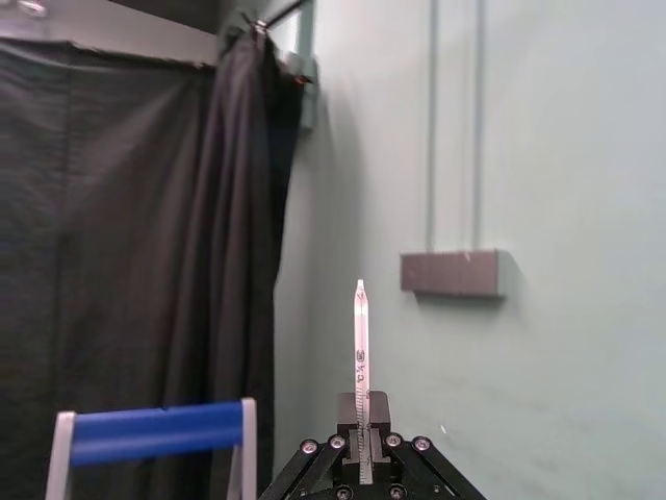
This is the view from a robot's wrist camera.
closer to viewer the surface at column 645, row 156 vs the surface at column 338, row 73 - The surface at column 645, row 156.
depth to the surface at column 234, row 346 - 41.1 inches.
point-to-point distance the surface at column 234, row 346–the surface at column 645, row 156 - 36.2 inches.
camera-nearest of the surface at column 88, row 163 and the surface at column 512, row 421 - The surface at column 512, row 421.
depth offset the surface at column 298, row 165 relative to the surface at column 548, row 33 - 33.1 inches.
